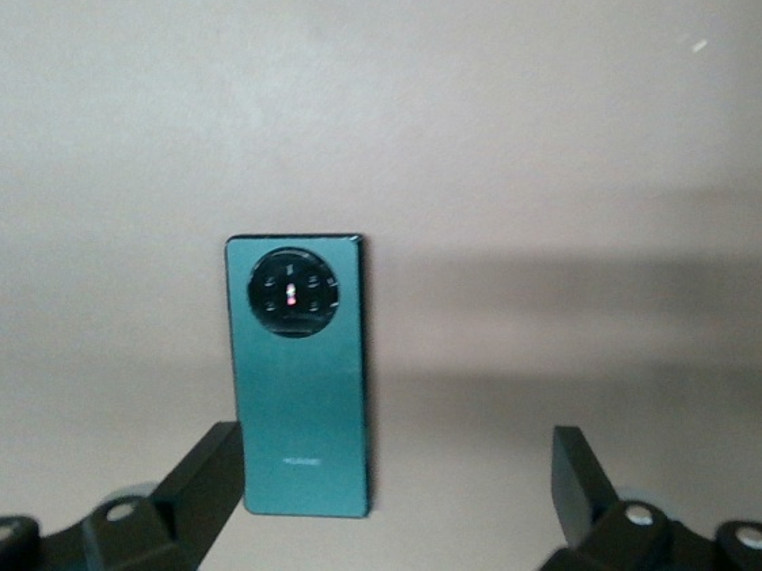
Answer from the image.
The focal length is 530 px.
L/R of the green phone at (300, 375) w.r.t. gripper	left
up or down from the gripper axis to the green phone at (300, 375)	down
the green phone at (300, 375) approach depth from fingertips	11 cm
